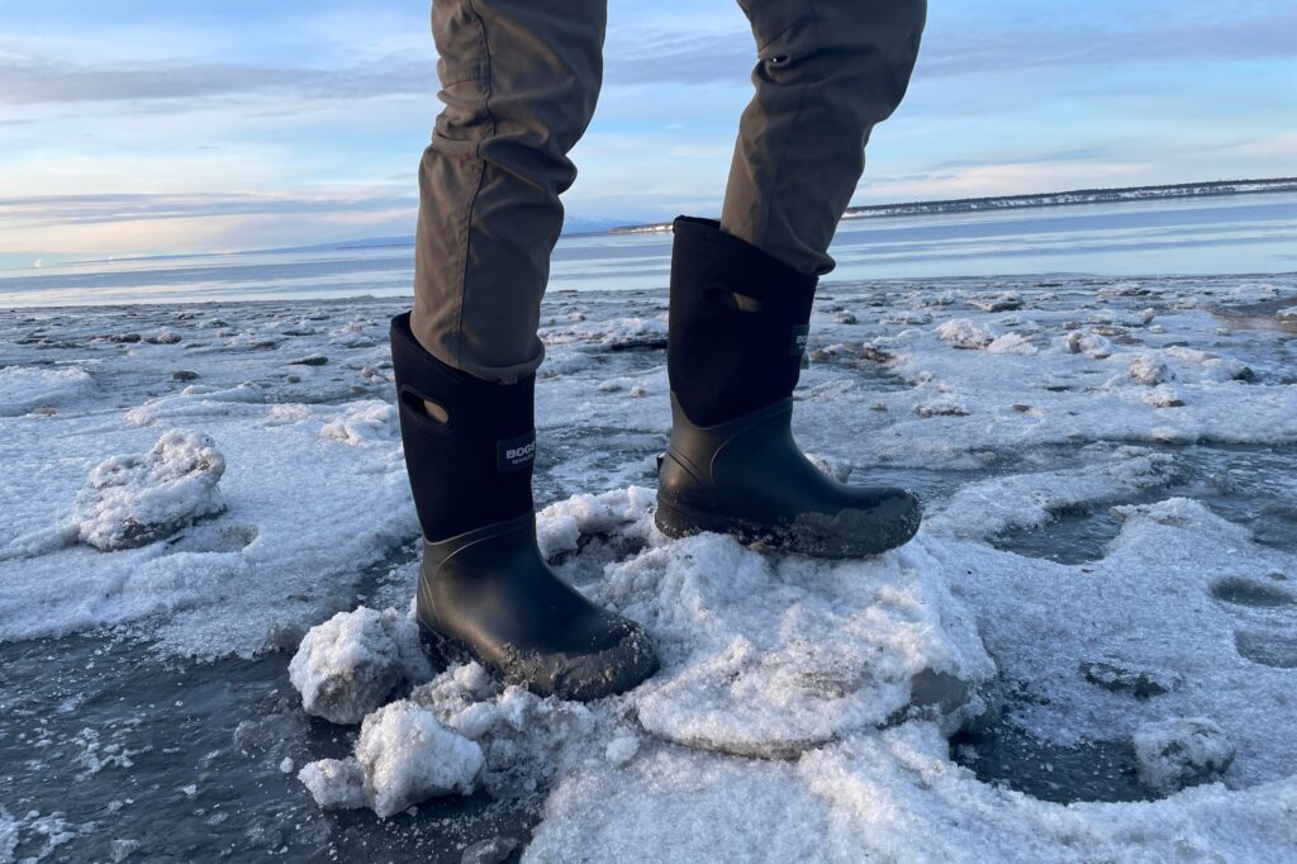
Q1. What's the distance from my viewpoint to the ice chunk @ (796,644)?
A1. 1.33 m

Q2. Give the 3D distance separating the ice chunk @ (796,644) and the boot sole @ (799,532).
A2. 0.21 m

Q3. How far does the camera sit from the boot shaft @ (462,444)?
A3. 1.39 m

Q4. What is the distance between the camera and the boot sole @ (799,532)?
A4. 1.52 m

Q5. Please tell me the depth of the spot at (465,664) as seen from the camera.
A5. 1.39 m

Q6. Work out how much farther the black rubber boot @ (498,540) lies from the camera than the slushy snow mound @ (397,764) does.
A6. 0.25 m

